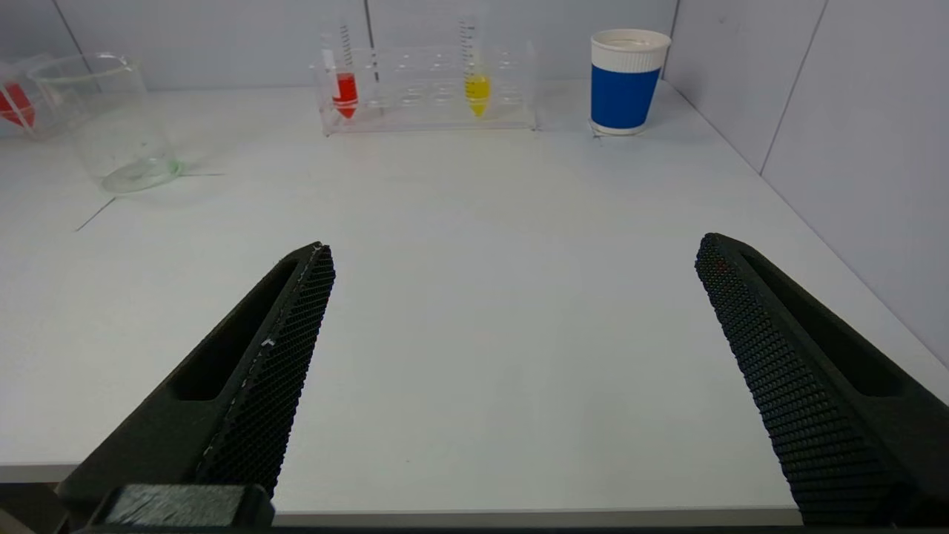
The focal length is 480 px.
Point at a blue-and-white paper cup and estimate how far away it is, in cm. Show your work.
Location: (627, 49)
Edge pixels: (592, 81), (656, 81)
Size in the image = 656 − 592 = 64 px
True size ≈ 6.2 cm
Distance from the camera = focal length × true size ÷ size in the image = 480 × 6.2 ÷ 64 = 46.5 cm
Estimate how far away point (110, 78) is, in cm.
38.7
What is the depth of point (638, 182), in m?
0.432
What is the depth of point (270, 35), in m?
0.634
